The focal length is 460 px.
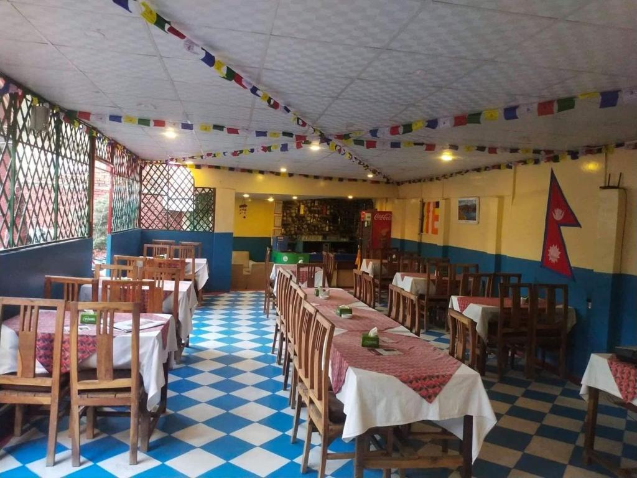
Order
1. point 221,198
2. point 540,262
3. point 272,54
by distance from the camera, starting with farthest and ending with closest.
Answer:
point 221,198 → point 540,262 → point 272,54

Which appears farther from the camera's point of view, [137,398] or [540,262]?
[540,262]

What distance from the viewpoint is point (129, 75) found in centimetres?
307

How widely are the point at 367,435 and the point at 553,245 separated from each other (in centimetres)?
378

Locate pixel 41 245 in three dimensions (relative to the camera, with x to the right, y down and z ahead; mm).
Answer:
(-2129, 50, 3561)

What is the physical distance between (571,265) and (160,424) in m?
4.20

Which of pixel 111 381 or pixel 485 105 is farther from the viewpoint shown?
pixel 485 105

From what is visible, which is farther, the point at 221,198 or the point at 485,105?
the point at 221,198

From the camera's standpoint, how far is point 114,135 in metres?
5.58

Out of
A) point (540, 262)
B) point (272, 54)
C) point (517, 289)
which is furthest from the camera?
point (540, 262)

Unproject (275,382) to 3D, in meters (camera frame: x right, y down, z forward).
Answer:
(-0.37, 1.24, 3.99)

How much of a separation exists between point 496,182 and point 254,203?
7462 mm

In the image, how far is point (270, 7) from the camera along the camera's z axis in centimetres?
196

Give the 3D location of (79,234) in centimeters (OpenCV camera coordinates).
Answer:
(-239, -4, 464)

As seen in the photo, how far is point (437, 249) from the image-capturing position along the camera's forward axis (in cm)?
821

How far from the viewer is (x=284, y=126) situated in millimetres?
4453

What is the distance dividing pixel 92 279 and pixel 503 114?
10.6 ft

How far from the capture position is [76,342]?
2.47 meters

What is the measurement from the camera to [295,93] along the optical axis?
3293 mm

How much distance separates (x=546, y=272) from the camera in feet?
17.3

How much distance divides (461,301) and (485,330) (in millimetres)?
414

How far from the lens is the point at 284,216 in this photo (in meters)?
12.6

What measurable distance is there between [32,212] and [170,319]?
141 cm
